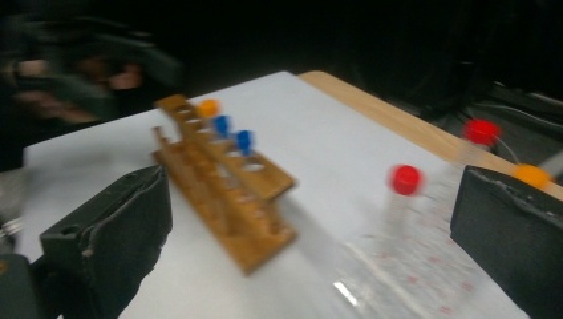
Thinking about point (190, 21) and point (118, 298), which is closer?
point (118, 298)

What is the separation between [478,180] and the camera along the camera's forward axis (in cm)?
7.6

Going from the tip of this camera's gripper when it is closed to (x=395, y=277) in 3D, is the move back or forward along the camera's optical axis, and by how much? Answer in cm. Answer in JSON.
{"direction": "forward", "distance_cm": 8.5}

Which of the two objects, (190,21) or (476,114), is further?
(476,114)

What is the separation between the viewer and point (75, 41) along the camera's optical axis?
26.3 centimetres

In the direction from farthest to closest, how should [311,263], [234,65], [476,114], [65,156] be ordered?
[476,114] > [234,65] > [65,156] > [311,263]

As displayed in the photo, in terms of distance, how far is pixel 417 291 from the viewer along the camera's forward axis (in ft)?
0.620

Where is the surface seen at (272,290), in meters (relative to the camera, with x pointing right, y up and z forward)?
(-0.007, -0.120, 0.265)

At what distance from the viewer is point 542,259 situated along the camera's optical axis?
2.38 inches

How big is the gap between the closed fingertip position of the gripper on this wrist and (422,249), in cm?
15.2

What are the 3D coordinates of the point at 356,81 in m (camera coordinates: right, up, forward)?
(0.419, 0.431, 1.585)

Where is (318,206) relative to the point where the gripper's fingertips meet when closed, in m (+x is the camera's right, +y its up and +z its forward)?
(0.035, -0.047, 0.230)

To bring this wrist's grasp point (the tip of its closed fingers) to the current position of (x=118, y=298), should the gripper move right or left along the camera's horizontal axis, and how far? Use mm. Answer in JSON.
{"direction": "left", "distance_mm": 45}

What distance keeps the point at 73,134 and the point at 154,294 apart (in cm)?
36.7

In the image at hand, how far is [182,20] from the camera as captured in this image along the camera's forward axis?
2.962ft

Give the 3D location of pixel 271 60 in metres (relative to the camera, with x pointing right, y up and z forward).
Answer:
(-0.040, 0.448, 1.299)

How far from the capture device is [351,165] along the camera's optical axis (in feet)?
1.301

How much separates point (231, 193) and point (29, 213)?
0.829 ft

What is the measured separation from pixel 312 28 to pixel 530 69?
1.359 meters

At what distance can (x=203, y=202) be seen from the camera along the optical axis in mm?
331

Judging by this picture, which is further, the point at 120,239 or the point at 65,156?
the point at 65,156

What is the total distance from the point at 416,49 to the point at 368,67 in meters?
0.254

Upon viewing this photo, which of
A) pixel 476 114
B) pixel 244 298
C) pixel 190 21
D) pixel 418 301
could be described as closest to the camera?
pixel 418 301

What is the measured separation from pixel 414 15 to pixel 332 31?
40.5 centimetres

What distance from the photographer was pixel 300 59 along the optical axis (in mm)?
1458

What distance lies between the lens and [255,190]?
0.247 m

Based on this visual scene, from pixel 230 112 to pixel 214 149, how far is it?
0.243 metres
